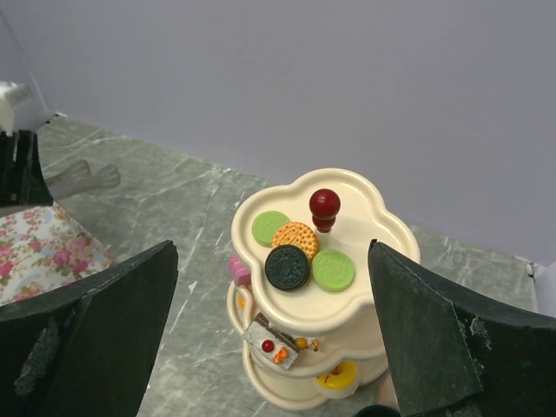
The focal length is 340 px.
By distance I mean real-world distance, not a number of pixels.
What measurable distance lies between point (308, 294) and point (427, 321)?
10.29 inches

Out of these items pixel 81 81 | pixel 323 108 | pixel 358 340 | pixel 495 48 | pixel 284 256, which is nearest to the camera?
pixel 284 256

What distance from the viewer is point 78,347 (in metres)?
0.079

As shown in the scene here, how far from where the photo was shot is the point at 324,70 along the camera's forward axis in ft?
1.804

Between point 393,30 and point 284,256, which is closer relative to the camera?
point 284,256

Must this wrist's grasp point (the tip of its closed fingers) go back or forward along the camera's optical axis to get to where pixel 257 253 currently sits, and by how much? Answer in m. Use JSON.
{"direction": "forward", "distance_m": 0.223}

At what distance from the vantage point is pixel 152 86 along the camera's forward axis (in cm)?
68.7

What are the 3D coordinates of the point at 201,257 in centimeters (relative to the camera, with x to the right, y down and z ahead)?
(-15.1, 9.4, 62.6)

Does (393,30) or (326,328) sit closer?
(326,328)

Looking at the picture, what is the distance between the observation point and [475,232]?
68.8 cm

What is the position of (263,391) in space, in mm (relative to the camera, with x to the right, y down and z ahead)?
(-30, 266, 489)

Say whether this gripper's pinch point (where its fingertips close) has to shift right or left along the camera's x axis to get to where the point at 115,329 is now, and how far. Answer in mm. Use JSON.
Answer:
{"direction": "left", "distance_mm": 42}

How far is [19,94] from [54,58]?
0.363m

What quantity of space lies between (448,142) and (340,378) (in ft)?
1.347

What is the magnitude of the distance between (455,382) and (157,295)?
0.099 meters

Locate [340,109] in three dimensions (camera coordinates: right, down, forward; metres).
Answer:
(0.096, -0.166, 0.592)

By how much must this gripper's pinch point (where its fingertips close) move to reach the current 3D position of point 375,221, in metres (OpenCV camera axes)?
(0.108, -0.002, 0.238)

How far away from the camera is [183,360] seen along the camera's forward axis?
51.5 cm

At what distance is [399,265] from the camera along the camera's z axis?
111 mm

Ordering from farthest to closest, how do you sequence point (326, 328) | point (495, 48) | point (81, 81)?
point (81, 81), point (495, 48), point (326, 328)

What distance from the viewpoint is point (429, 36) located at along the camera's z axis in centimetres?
46.4

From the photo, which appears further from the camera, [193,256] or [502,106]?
[193,256]

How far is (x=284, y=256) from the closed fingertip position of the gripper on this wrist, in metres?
0.197

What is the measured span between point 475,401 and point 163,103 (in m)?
0.748

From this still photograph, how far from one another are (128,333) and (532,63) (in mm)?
559

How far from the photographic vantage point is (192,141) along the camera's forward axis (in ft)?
2.500

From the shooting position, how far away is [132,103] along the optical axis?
29.12 inches
